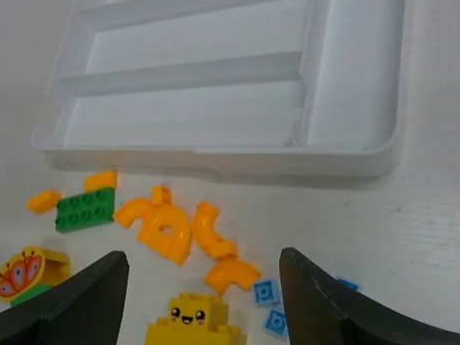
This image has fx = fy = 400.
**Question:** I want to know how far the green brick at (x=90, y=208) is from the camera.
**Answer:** 363 millimetres

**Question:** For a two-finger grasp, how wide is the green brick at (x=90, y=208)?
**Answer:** 32 millimetres

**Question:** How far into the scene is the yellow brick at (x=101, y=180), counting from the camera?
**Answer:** 367 millimetres

